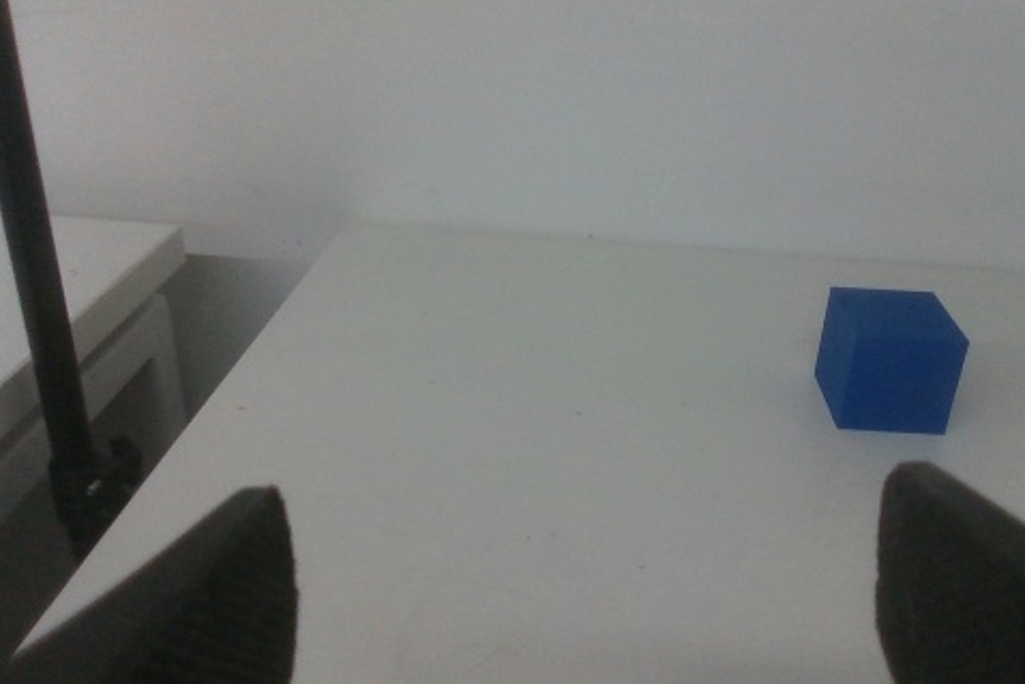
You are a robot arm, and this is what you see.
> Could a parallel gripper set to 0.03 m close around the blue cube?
no
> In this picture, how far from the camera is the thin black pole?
Looking through the camera, the thin black pole is about 0.440 m away.
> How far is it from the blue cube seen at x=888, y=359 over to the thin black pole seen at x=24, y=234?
As the crow flies, the blue cube to the thin black pole is 0.395 m.
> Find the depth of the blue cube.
The depth at the blue cube is 0.444 m.
